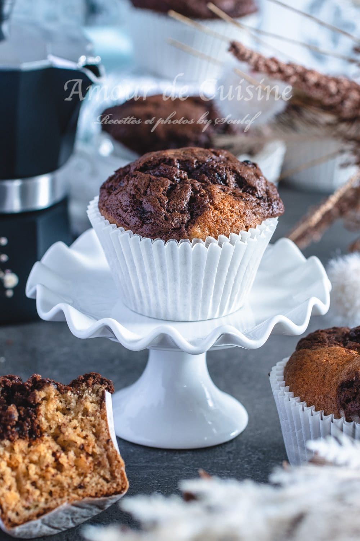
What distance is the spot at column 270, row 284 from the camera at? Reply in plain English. Judging by eye, the spot at column 270, row 284 is 0.416 m from the camera.
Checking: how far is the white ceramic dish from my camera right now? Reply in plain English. The white ceramic dish sits 0.402 m from the camera.
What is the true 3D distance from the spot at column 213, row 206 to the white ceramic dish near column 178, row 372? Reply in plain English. The actual distance between the spot at column 213, row 206 and the white ceramic dish near column 178, row 372 is close to 0.074 m.
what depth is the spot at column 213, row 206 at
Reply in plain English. The depth of the spot at column 213, row 206 is 0.371 m.
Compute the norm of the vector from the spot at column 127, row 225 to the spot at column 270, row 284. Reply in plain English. From the spot at column 127, row 225 to the spot at column 270, row 284 it is 0.076 m.
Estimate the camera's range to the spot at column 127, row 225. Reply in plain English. The spot at column 127, row 225 appears at a camera distance of 0.375 m.
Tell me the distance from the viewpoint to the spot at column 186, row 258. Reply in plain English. Seen from the camera, the spot at column 186, row 258 lies at a depth of 0.370 m.
